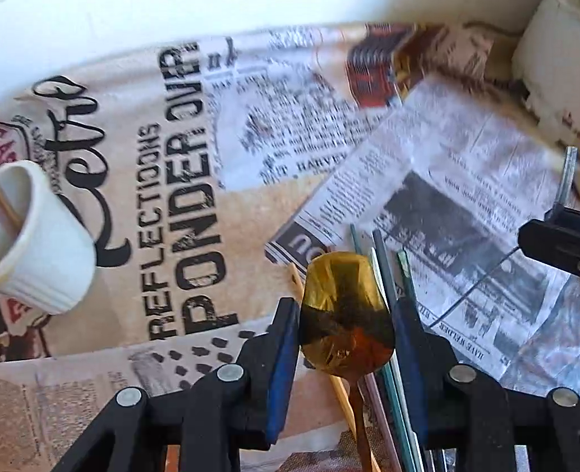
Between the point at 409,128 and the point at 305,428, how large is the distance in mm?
289

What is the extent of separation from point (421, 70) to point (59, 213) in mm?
412

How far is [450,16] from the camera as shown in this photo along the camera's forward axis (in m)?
0.340

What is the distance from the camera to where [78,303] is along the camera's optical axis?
240 mm

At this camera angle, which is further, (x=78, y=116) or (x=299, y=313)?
(x=78, y=116)

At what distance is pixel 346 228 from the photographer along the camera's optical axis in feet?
0.892

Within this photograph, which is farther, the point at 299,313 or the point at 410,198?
the point at 410,198

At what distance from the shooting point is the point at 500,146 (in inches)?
12.61

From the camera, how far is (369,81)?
354 millimetres

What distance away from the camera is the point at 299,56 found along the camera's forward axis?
13.64 inches

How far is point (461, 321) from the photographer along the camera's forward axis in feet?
0.779

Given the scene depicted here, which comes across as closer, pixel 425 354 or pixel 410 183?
pixel 425 354

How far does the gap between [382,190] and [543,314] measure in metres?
0.186

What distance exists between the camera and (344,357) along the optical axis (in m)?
0.110

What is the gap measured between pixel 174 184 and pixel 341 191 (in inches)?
5.74

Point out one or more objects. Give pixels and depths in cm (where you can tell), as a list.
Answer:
- white cup [25,242]
- gold spoon [345,309]: 11.5 cm

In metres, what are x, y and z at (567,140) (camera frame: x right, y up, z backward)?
(0.330, 0.114, -0.303)

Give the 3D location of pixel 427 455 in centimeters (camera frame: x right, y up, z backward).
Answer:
(8.9, -15.6, -19.2)
